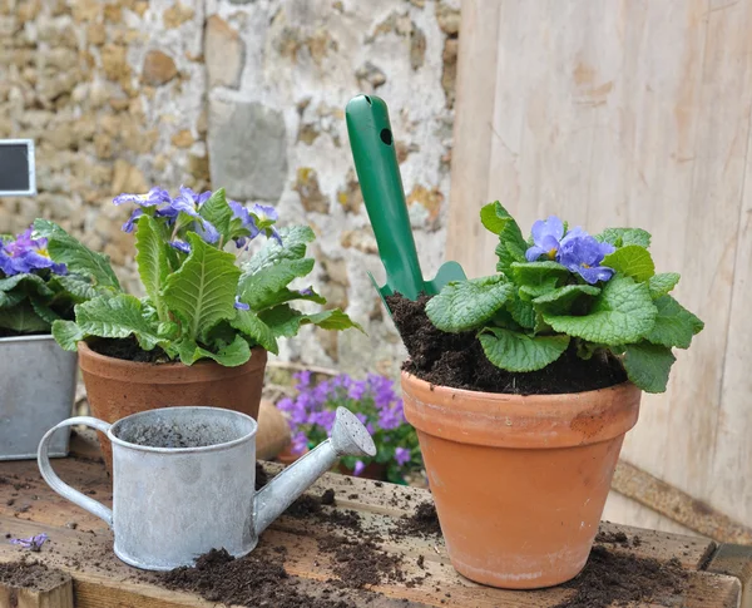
Tell me how far into the scene the galvanized watering can sits, measured from the camera.
93.5 centimetres
Is the terracotta pot at (520,475) less than 200 centimetres from the camera?
Yes
In this picture, how far from the camera is the potted primrose plant at (535,390)?
89.7 centimetres
Which one's further back, the point at (470,408) or the point at (604,63)?
The point at (604,63)
Roughly how far is the galvanized watering can at (196,480) from the terracotta pot at (520,475) in the actual scene?
21.1 centimetres
The garden trowel — depth?
100.6 centimetres
Tell me how far it is between the potted primrose plant at (535,390) and the garden trowel at (387,201).
19.0 centimetres
The point at (211,514) — depth?
94.7 centimetres
